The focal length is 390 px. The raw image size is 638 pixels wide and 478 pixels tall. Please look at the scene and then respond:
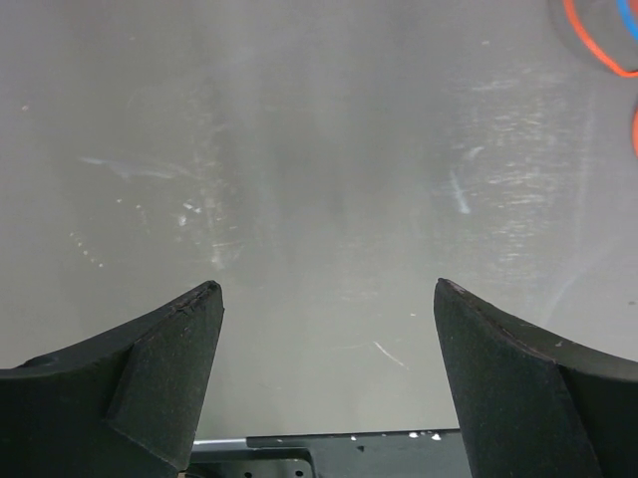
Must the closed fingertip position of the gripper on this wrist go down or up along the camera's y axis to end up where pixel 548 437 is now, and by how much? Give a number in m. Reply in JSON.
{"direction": "down", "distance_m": 0.017}

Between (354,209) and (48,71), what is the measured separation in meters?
0.188

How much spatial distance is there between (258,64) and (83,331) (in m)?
0.220

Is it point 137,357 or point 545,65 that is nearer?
point 137,357

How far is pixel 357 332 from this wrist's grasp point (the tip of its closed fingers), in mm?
121

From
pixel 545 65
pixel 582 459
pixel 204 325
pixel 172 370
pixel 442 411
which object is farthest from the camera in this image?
pixel 442 411

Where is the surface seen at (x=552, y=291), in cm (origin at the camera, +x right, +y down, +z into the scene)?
(14.3, 3.2, 24.1)

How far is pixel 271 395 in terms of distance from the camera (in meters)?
0.284

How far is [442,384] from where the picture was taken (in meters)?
0.271

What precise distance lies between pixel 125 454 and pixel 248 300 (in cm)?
17.7

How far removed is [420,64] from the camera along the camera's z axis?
20.1cm

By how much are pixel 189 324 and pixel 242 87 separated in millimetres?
144

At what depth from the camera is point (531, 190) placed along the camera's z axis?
0.220 metres

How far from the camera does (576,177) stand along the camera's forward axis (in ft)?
0.708

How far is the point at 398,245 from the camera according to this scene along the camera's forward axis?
237 millimetres

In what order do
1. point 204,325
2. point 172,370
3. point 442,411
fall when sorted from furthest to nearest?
point 442,411 → point 204,325 → point 172,370

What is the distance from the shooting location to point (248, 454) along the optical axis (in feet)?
0.990

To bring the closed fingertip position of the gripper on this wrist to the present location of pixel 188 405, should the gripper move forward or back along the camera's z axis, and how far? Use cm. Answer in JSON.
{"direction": "back", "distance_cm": 3.6}

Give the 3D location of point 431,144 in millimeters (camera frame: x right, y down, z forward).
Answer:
(59, -52, 215)

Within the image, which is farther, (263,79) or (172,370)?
(263,79)

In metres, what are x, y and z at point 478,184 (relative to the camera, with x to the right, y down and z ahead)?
(0.088, -0.031, 0.221)

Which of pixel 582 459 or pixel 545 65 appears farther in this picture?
pixel 545 65

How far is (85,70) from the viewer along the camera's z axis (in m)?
0.212

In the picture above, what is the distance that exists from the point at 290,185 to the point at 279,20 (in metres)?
0.086

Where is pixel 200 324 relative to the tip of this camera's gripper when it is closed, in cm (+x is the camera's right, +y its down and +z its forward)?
(-4.0, 0.8, -2.5)

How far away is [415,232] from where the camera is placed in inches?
9.18

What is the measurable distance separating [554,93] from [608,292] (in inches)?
5.05
